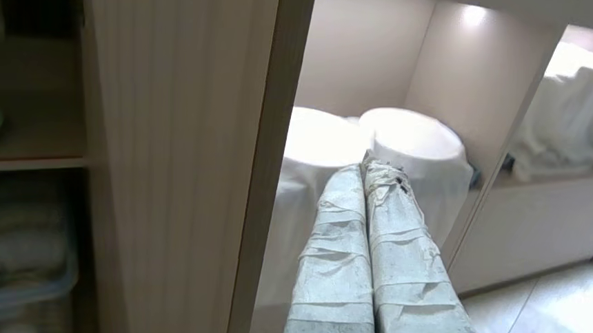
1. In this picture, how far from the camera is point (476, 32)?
Point (476, 32) sits about 1.037m away.
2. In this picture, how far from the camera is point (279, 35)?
Point (279, 35) sits about 0.180m away.
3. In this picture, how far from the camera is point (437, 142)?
Point (437, 142) sits about 1.006m away.
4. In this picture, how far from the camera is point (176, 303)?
Point (176, 303) sits about 0.350m away.
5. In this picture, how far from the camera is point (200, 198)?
Point (200, 198) sits about 0.272m away.
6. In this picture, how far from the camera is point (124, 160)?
Point (124, 160) sits about 0.450m away.
